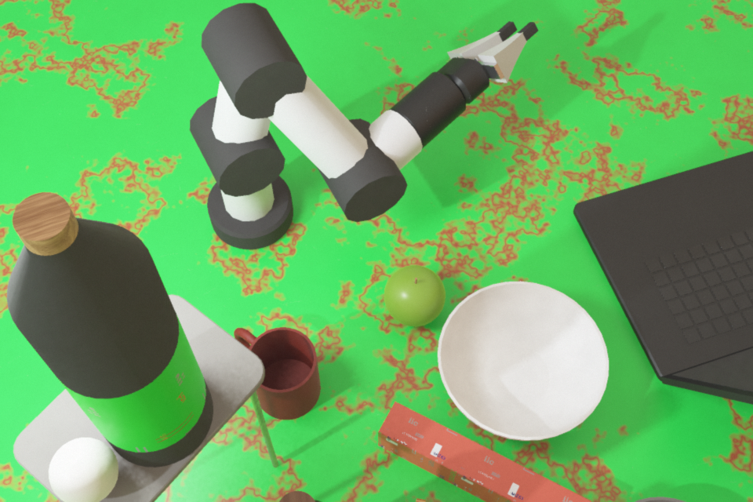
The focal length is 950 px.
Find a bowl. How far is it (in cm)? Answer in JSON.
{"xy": [522, 361], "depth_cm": 106.5}
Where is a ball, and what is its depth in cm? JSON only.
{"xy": [83, 471], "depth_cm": 69.7}
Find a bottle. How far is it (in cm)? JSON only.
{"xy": [108, 331], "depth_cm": 54.4}
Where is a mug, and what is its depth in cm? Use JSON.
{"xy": [285, 371], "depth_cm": 105.8}
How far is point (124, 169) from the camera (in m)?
1.194
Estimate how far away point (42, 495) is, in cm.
99.5
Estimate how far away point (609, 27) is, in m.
1.309
